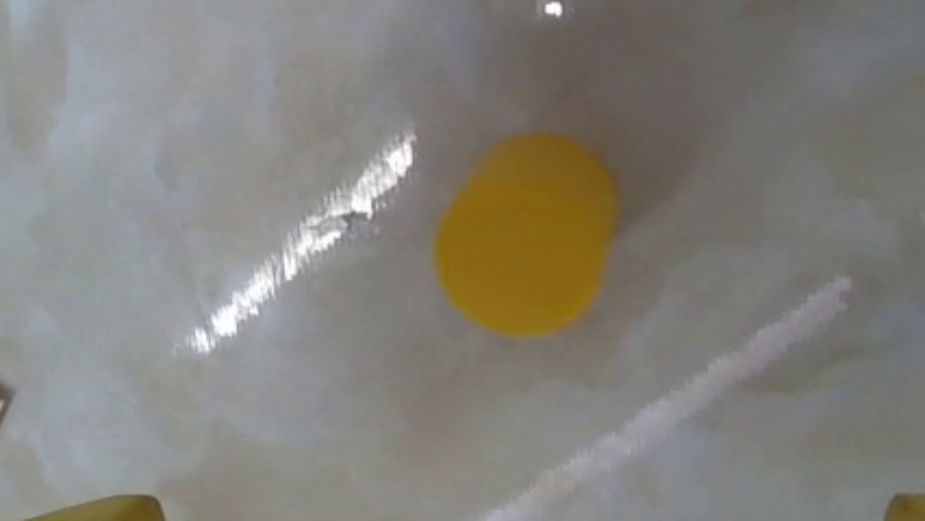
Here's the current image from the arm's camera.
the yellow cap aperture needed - 0.024 m
